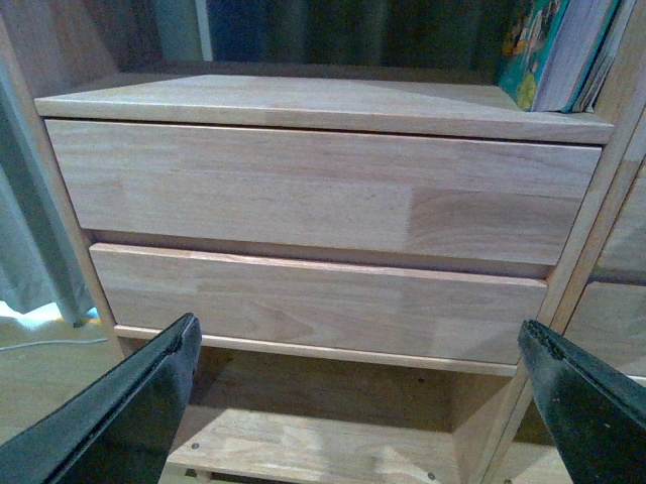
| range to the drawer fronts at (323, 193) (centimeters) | 41.7 |
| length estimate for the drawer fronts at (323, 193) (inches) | 21.6 |
